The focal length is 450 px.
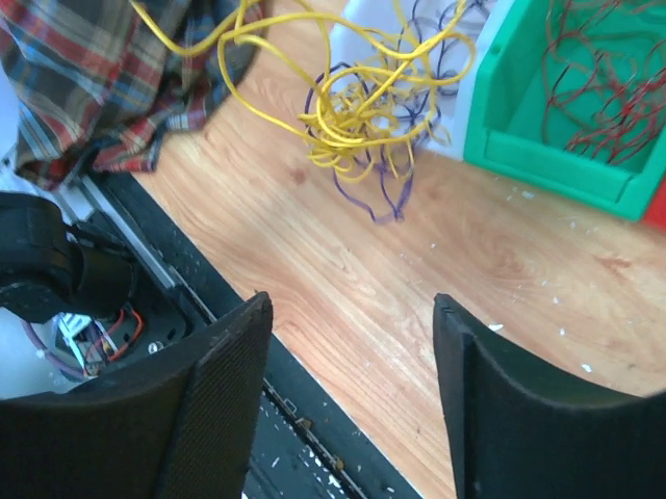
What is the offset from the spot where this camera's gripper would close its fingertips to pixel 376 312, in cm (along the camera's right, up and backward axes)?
(2.7, -3.0, -19.7)

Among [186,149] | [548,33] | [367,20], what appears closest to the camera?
[548,33]

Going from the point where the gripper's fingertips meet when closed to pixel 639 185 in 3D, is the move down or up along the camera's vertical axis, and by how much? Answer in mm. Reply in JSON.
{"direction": "up", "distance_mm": 56}

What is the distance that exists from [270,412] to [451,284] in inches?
6.97

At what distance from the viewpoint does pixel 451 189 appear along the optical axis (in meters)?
0.34

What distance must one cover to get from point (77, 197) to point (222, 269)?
0.24 m

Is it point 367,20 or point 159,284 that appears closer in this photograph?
point 367,20

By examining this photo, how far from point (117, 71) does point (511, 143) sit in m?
0.38

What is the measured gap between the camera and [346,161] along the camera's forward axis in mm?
390

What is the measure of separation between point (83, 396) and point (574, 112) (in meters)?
0.35

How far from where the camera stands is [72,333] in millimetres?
482

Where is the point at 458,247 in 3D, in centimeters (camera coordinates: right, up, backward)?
(9.5, 0.1, -33.0)

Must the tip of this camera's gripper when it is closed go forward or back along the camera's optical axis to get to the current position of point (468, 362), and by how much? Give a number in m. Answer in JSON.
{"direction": "back", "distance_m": 0.057}

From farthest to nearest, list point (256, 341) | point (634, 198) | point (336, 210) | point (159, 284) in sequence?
point (159, 284), point (336, 210), point (634, 198), point (256, 341)

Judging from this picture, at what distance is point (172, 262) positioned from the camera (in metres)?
0.46

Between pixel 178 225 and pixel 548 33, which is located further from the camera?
pixel 178 225

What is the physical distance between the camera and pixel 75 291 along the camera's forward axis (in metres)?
0.39

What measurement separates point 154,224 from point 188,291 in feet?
0.30

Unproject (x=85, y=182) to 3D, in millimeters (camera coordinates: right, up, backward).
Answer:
(-284, 78, -539)

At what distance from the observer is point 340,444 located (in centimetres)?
33.6

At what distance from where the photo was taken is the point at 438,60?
37.3 centimetres

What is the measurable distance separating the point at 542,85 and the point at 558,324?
0.589 feet

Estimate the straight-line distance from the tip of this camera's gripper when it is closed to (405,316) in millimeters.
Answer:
194

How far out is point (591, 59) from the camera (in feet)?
1.03

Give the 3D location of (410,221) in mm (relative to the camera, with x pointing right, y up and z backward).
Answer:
(62, 22, -352)

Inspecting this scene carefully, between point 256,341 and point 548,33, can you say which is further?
point 548,33

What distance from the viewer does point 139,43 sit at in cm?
43.7
